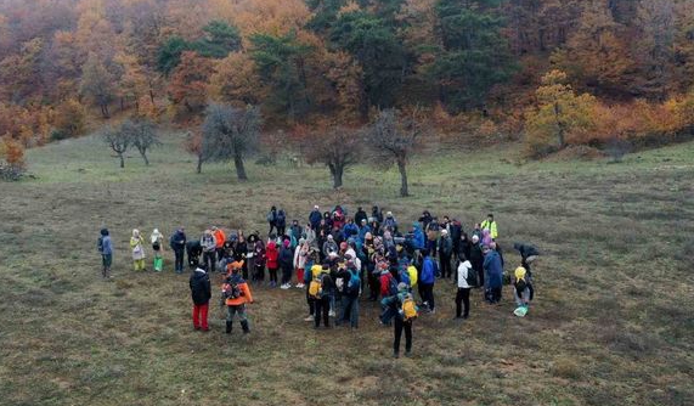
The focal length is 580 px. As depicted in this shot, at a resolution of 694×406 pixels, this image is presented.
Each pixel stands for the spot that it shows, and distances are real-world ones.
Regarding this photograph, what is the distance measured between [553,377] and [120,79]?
7574 centimetres

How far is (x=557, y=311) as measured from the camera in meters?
14.4

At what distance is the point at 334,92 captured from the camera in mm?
66477

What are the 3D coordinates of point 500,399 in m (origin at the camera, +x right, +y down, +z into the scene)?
(2.70, 3.46, 10.30)

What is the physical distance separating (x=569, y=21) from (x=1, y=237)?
56.3 m

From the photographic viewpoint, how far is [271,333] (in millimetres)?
13214

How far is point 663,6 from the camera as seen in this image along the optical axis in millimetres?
50075

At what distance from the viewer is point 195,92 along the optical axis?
68449 mm

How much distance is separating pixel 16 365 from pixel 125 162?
137 feet

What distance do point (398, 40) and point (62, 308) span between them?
52087 mm

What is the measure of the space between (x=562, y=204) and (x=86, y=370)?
2155 centimetres

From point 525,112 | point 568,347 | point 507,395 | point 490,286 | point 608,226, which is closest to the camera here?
point 507,395

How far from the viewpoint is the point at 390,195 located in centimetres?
3235

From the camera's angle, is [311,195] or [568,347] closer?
[568,347]

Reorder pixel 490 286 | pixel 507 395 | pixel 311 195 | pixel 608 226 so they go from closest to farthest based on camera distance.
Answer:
pixel 507 395, pixel 490 286, pixel 608 226, pixel 311 195

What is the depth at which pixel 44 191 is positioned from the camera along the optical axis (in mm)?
34277

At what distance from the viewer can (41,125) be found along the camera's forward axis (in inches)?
2891

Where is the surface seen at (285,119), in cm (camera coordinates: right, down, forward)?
(-713, -958, 6679)

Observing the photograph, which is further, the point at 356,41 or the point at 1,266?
the point at 356,41

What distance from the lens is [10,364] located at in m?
11.7

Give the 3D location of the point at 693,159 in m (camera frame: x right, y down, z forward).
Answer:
(21.30, -2.66, 35.86)

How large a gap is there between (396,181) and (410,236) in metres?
21.7

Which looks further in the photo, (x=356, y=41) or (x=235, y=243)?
(x=356, y=41)
